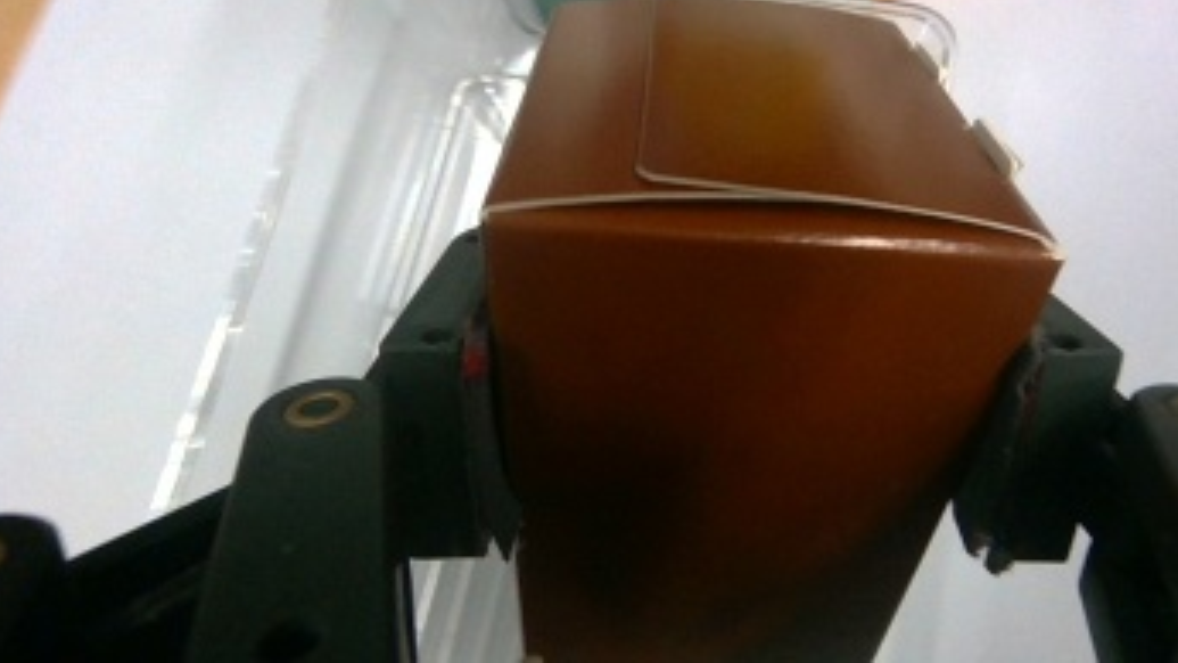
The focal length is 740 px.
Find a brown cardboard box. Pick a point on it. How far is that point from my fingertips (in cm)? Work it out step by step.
Where the fingertips would meet: pixel (711, 266), depth ≈ 11.2 cm
Brown cardboard box: pixel (773, 254), depth ≈ 7.0 cm
Ahead = object depth - fingertip depth = 7.0 - 11.2 = -4.2 cm
Right of the fingertips ≈ 0.2 cm
Down from the fingertips ≈ -0.2 cm
Total distance = sqrt(ahead^2 + right^2 + down^2) = sqrt((-4.2)^2 + 0.2^2 + (-0.2)^2) = 4.2 cm
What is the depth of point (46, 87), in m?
0.295
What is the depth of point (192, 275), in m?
0.268
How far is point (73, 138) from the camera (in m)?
0.288
